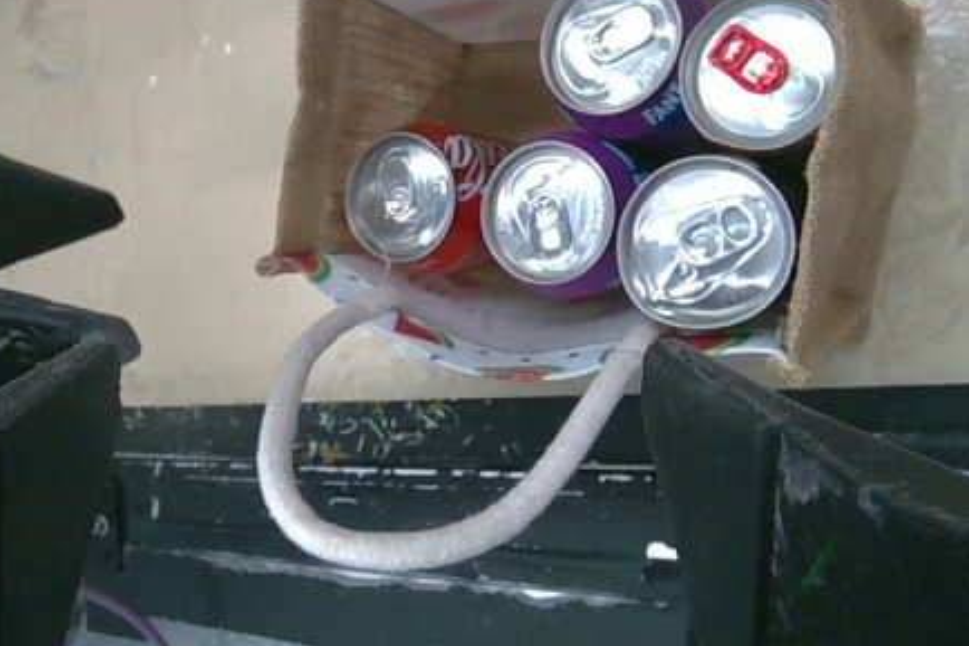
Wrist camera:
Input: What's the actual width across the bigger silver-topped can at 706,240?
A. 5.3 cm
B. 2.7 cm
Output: A. 5.3 cm
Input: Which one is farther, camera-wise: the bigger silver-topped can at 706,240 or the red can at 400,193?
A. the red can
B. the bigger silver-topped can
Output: A. the red can
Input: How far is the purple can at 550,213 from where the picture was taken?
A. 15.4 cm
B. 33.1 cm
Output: B. 33.1 cm
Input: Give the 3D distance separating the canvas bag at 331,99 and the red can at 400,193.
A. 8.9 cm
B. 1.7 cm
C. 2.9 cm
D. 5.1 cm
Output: D. 5.1 cm
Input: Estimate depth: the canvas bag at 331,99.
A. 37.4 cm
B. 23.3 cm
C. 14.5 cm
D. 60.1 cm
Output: A. 37.4 cm
